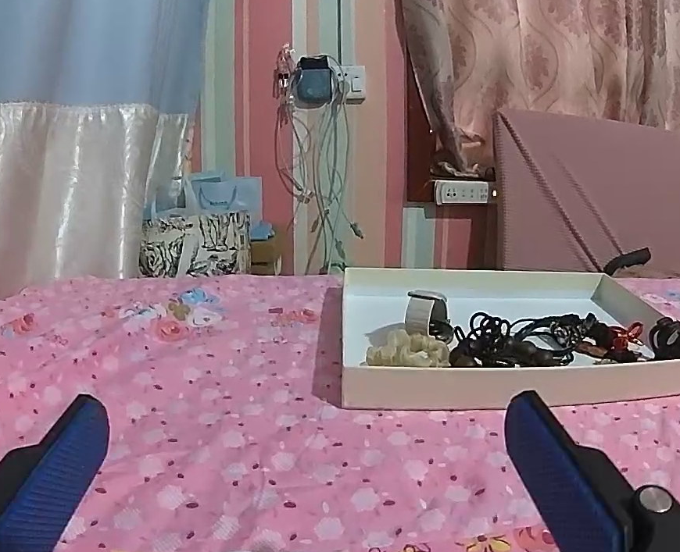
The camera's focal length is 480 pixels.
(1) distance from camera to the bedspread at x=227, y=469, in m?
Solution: roughly 0.250 metres
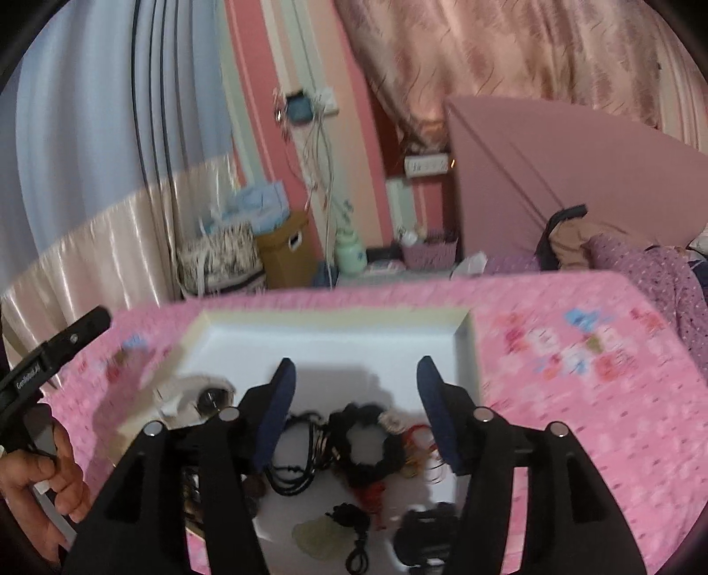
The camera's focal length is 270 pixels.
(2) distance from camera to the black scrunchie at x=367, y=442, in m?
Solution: roughly 0.178 metres
